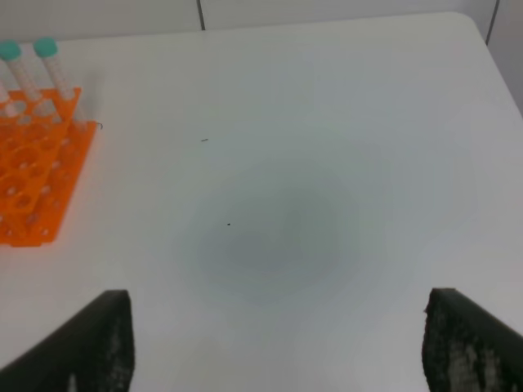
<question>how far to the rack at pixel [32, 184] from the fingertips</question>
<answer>38.9 centimeters away.</answer>
